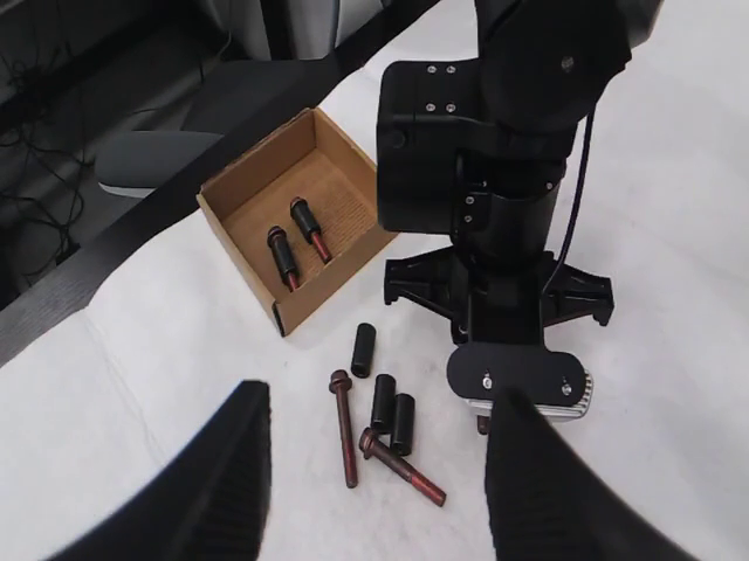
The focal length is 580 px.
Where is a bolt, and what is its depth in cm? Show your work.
Pixel: (370, 444)
Endpoints: (361, 437), (440, 506)
Size in the image = √((440 − 361)² + (506 − 437)²) = 105 px
Physical size ≈ 6.6 cm
Distance = focal length × physical size ÷ size in the image = 580 × 6.6 ÷ 105 = 36.5 cm
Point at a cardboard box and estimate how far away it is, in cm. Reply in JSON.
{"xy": [308, 160], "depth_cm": 58.7}
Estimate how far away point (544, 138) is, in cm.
24.8
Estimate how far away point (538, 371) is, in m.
0.285
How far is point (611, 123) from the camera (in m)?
0.566
